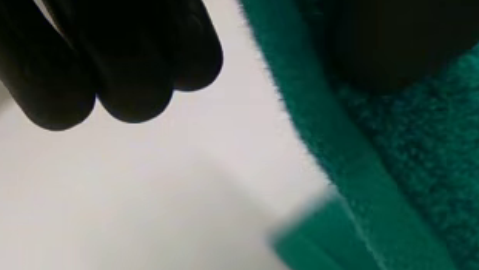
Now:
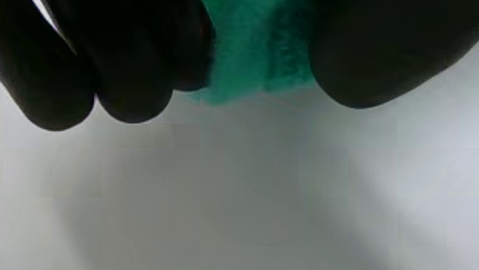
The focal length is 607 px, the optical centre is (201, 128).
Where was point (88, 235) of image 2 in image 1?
out of view
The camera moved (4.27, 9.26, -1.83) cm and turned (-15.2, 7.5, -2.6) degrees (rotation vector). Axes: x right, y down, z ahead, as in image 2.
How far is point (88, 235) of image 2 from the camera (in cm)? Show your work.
In image 1: out of view, so can't triangulate
Depth by eye ~ 25.2 cm
